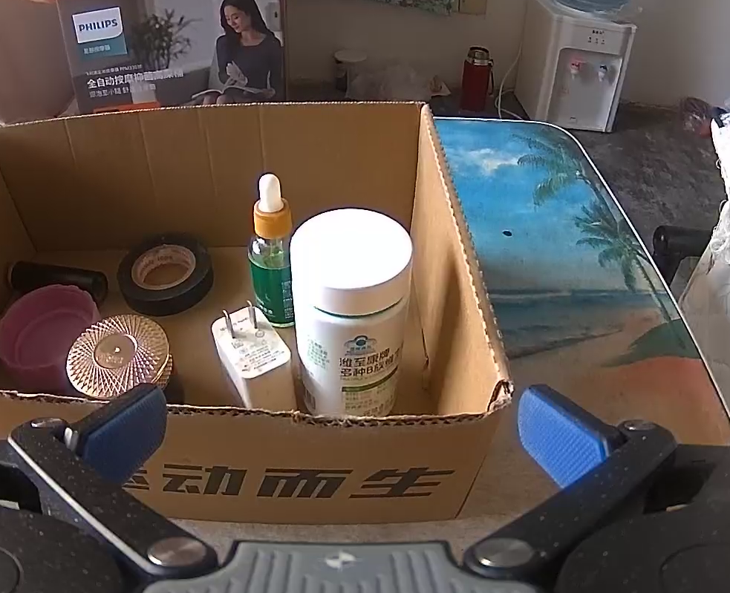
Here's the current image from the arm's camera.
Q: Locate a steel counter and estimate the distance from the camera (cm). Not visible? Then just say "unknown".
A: unknown
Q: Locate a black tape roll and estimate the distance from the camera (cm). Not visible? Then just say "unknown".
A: (165, 273), 38.4 centimetres
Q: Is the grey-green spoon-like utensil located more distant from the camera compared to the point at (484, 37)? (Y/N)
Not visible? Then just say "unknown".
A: unknown
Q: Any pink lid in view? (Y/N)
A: Y
